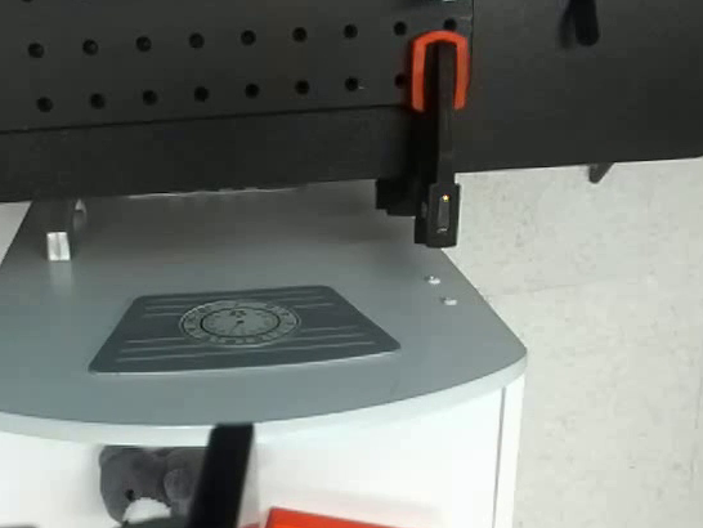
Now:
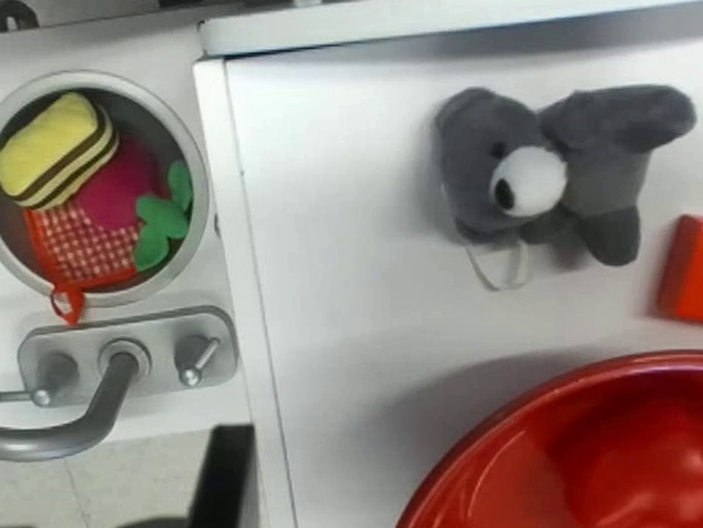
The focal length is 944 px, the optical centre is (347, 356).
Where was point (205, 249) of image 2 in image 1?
out of view
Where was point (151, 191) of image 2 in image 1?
out of view
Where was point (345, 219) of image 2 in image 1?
[43, 505]
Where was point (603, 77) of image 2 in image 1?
hidden
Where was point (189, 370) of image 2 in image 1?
out of view
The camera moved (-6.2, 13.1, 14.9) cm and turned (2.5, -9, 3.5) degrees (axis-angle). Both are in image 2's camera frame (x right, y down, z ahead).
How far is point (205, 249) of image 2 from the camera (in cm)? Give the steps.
Same point in image 1: out of view, so can't triangulate
Estimated depth: about 67.9 cm
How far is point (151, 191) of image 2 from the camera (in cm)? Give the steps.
Same point in image 1: out of view, so can't triangulate
Estimated depth: about 66.9 cm
